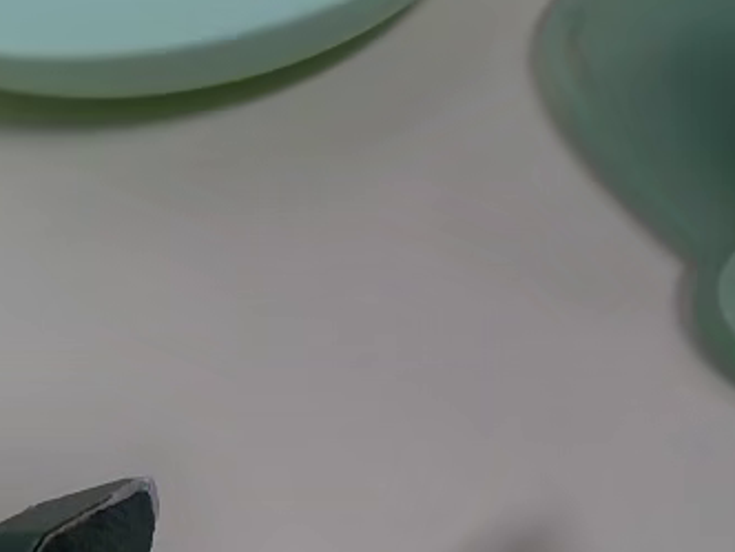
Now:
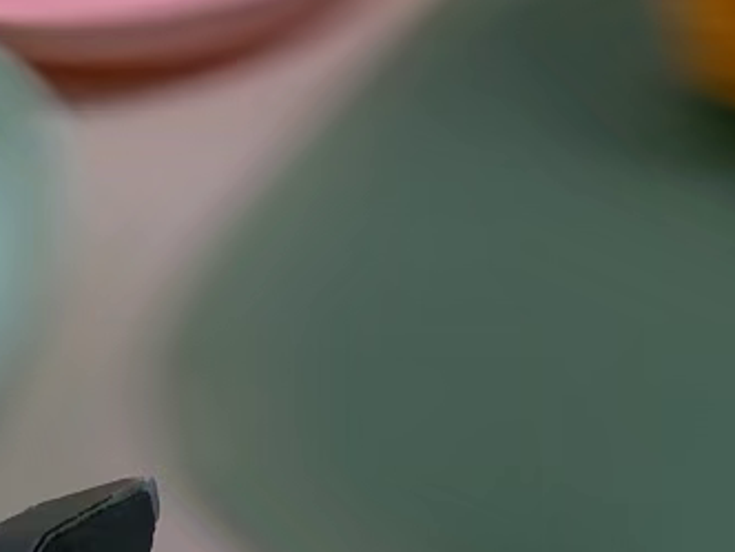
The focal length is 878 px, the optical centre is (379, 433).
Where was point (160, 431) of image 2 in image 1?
[519, 66]
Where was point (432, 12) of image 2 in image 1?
out of view
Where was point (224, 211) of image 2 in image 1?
out of view
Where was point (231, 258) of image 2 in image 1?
out of view
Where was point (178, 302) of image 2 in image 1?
out of view
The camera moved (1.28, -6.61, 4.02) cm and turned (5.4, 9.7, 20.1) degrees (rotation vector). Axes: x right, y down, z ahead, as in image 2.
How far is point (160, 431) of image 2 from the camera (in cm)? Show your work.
In image 1: (519, 66)
Lens distortion: small
With the camera's turn undone = (519, 66) rotated by (-5.4, -9.7, -20.1) degrees = (254, 159)
Parallax in y = 159 - 431 = -272 px
Pixels from centre = 159 - 433 = -274 px
Depth = (focal length * move down - pixels from centre * move ahead) / parallax = (878 * (-6.61) - (-274) * 4.02) / (-272) = (-5803.58 - (-1101.48)) / (-272) = -4702.1 / (-272) = 17.3 cm
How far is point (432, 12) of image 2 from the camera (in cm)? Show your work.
In image 1: out of view, so can't triangulate
Estimated depth ≈ 24.7 cm
